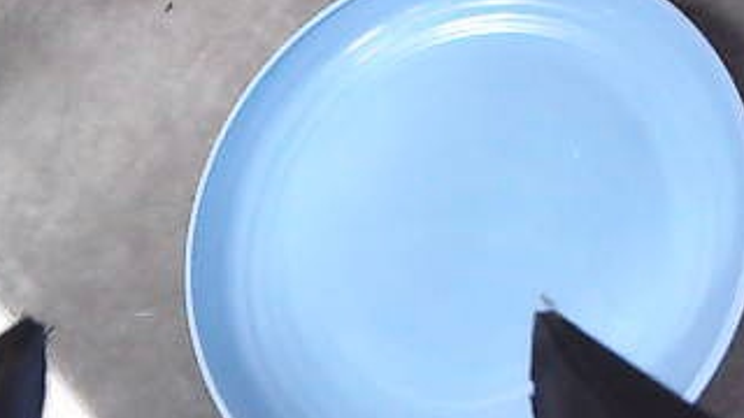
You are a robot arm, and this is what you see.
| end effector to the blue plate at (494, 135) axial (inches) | 9.2 |
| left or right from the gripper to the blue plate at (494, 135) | right |
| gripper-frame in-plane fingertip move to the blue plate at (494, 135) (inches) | right by 2.9; down by 2.9 |
